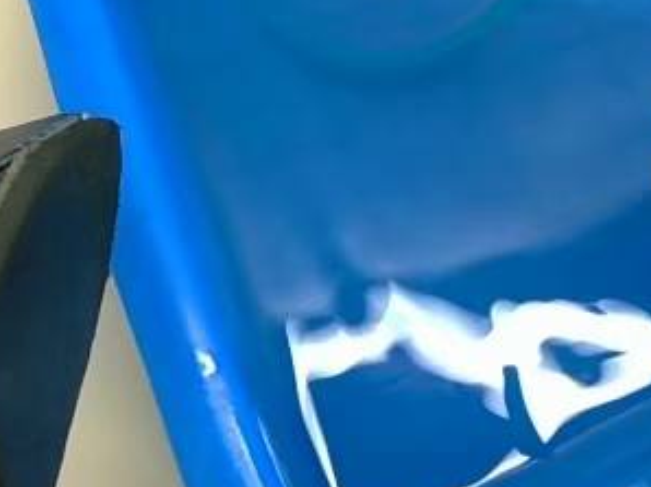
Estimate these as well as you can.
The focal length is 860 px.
> how far away is the spot at pixel column 350, row 197 from the spot at pixel column 31, row 173
1) 0.024 m 2) 0.049 m 3) 0.099 m
3
> Estimate how far the spot at pixel column 636, row 25 lies from the spot at pixel column 291, row 250 in the physical scene.
1) 0.042 m 2) 0.184 m 3) 0.088 m 4) 0.385 m
3
> Estimate depth: the spot at pixel column 394, row 182.
1) 1.055 m 2) 0.310 m 3) 0.572 m 4) 0.168 m
4
